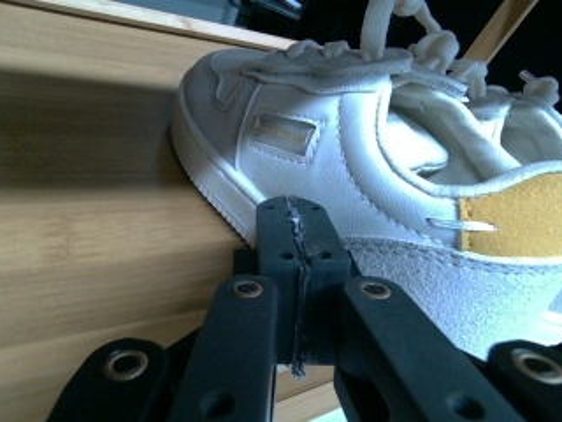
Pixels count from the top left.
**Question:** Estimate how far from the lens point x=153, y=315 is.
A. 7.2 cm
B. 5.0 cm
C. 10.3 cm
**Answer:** C. 10.3 cm

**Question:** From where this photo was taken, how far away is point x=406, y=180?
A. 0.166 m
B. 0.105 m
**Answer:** B. 0.105 m

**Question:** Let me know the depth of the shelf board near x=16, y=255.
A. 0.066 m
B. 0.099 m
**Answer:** B. 0.099 m

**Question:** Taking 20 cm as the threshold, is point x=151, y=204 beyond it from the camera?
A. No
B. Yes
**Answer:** A. No

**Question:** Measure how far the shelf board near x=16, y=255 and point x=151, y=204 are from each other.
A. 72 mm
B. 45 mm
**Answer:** B. 45 mm

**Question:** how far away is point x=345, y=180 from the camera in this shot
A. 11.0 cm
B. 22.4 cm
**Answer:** A. 11.0 cm

